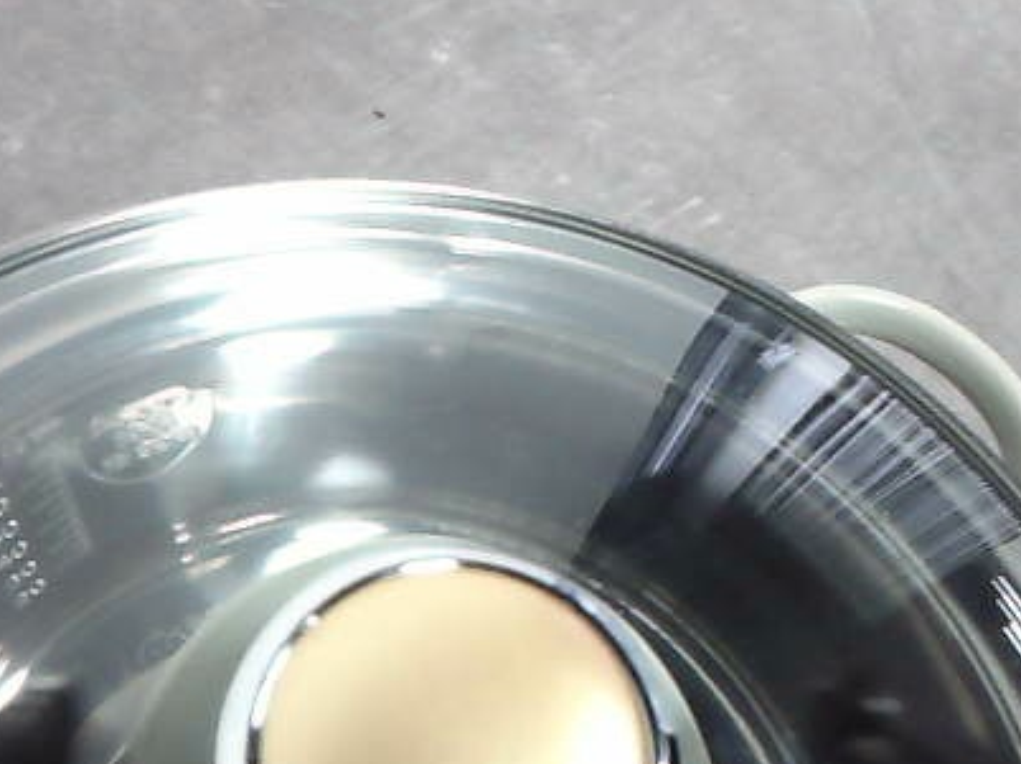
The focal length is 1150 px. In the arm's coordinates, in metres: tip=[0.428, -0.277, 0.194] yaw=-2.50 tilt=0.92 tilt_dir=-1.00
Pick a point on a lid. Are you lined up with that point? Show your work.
Lid: pixel (120, 445)
Going straight down, the gripper lands at: (447, 711)
Offset right in the image ≈ -0.054 m
Offset up in the image ≈ 0.068 m
Image right, in the arm's axes = (cos(yaw), sin(yaw)) = (cos(-2.50), sin(-2.50)) = (-0.801, -0.598)
Image up, in the arm's axes = (-sin(yaw), cos(yaw)) = (0.598, -0.801)
Move = offset right × image right + offset up × image up = -0.054 × (-0.801, -0.598) + 0.068 × (0.598, -0.801) = (0.084, -0.022) m
New position = tip + move = (0.428, -0.277) + (0.084, -0.022) = (0.512, -0.299) m
Distance to move = √(0.084² + (-0.022)²) = 0.087 m
Lined up (within 0.02 m)? 0.087 ≥ 0.02, so no
